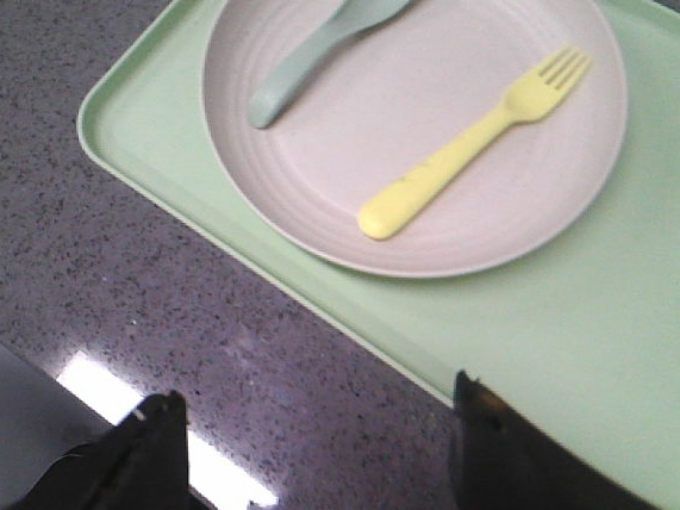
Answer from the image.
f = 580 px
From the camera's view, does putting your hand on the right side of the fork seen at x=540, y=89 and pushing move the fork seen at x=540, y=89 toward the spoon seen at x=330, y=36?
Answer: yes
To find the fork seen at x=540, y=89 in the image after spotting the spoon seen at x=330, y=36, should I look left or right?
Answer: right
